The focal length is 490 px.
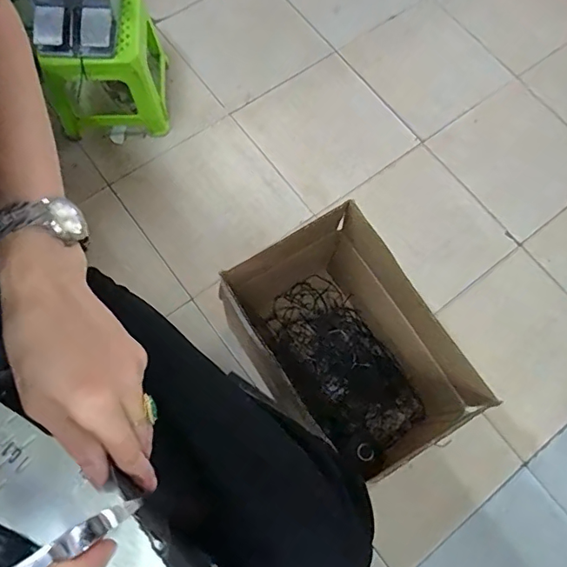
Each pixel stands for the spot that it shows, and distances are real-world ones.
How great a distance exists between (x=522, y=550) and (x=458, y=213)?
86.7 cm

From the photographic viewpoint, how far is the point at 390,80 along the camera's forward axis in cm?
148.6

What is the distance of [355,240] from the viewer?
1024mm

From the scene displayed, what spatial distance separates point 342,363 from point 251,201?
1.741 ft

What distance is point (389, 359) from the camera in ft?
3.900

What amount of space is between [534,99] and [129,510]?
1.598 m

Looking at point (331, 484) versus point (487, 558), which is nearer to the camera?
point (331, 484)

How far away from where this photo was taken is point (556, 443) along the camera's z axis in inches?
46.05

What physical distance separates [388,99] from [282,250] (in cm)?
77.9

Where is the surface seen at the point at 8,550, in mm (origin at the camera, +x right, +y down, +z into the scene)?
(-154, 149, 275)

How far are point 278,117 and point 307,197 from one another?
279 millimetres

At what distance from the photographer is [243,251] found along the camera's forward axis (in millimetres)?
1367

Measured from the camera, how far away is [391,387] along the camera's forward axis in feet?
3.845

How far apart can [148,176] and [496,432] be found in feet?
3.767

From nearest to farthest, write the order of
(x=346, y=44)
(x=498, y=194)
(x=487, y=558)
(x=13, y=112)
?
1. (x=13, y=112)
2. (x=487, y=558)
3. (x=498, y=194)
4. (x=346, y=44)

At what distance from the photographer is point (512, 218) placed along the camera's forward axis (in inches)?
53.96

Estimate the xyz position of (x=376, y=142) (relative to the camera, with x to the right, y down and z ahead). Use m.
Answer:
(0.276, -0.422, 1.470)

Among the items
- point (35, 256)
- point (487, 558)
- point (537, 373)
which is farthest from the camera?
point (537, 373)

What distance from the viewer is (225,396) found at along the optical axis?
1.568 ft

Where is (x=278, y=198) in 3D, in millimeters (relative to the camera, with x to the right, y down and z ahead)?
(-13, -239, 1390)

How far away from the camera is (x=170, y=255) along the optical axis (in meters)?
1.336

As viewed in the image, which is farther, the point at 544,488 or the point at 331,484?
the point at 544,488

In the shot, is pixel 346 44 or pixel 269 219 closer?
pixel 269 219
